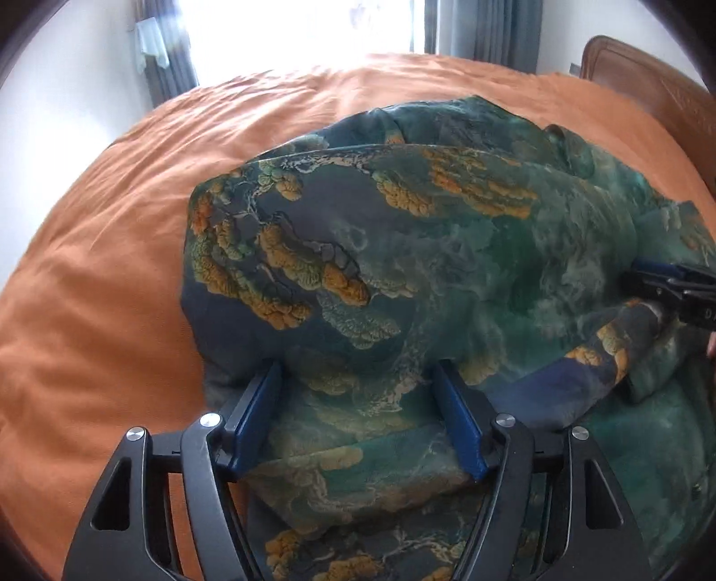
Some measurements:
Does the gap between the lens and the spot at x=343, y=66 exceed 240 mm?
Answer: Yes.
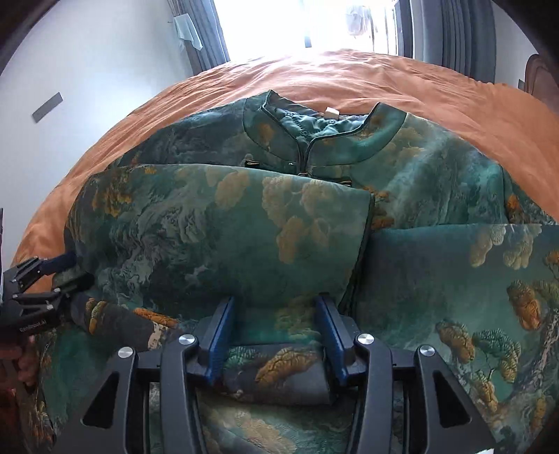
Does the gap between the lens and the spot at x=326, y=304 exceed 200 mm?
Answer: No.
